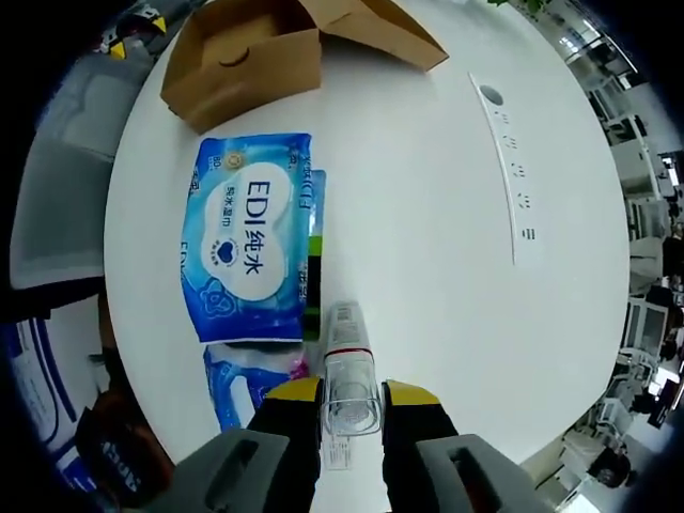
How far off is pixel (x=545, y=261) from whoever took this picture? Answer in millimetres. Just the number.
222
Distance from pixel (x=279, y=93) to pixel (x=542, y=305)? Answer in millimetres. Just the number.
417
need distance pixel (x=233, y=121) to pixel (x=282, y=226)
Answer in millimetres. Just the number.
160
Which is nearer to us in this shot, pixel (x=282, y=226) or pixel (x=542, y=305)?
pixel (x=282, y=226)
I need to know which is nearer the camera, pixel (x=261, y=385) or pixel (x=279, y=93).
pixel (x=261, y=385)
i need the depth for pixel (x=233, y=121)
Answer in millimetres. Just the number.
185
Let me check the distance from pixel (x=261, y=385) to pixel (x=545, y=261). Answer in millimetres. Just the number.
355
